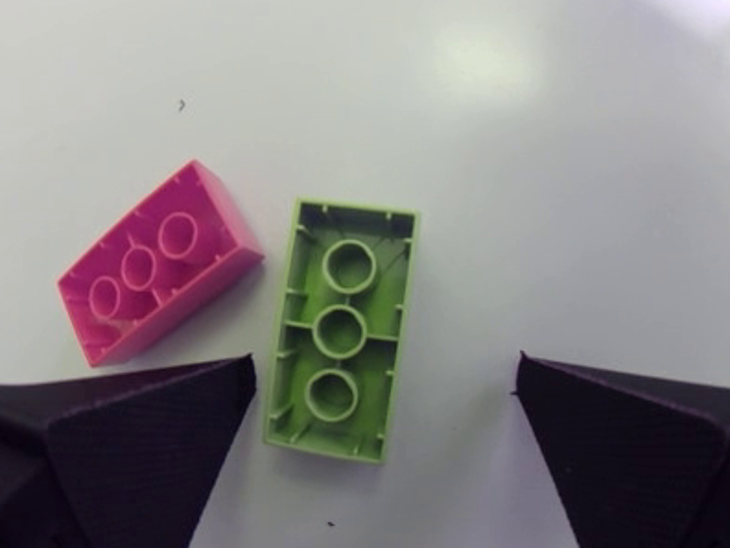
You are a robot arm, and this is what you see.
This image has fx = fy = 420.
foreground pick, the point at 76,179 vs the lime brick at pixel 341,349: lime brick at pixel 341,349
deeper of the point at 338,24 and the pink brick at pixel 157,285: point at 338,24
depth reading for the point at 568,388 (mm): 82
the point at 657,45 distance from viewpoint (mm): 122
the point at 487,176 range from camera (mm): 123
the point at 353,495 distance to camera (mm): 117
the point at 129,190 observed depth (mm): 135
